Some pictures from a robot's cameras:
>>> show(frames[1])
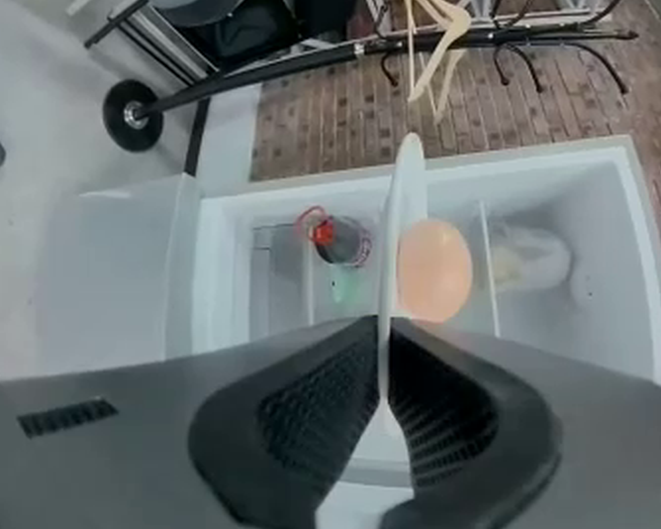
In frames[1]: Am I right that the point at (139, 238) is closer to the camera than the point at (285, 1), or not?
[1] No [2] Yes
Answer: 2
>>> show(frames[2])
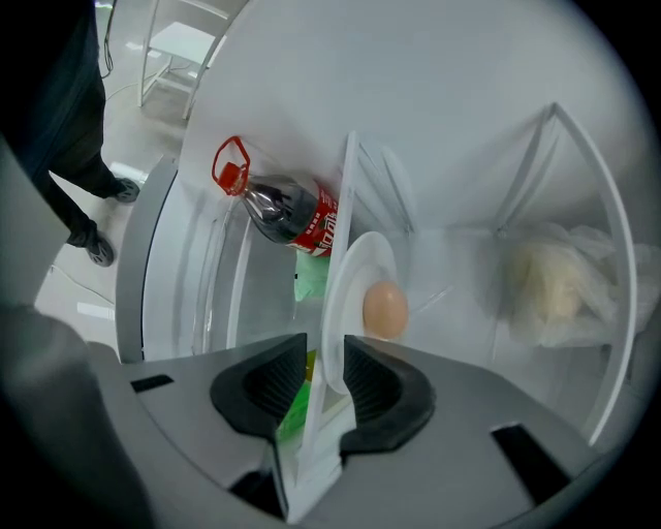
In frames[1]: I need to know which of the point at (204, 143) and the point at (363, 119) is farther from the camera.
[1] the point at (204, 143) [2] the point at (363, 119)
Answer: 1
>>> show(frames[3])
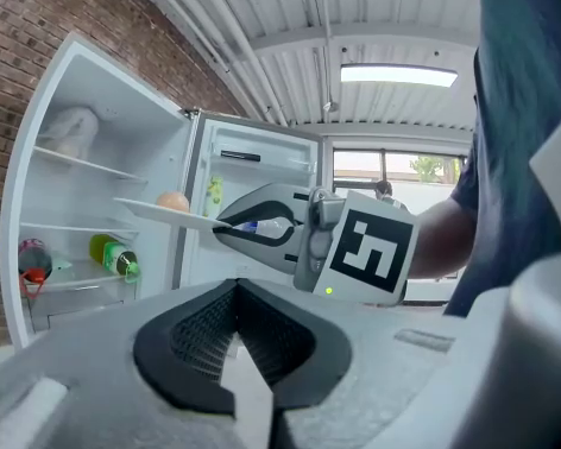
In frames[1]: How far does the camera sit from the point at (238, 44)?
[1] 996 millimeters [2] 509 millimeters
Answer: 1
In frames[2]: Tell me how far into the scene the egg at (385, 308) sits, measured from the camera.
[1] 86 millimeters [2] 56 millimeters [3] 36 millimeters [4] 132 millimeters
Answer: 4
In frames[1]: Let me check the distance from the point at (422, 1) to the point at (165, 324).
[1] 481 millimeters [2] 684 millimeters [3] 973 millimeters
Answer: 3
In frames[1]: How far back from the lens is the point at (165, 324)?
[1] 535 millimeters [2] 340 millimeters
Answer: 1
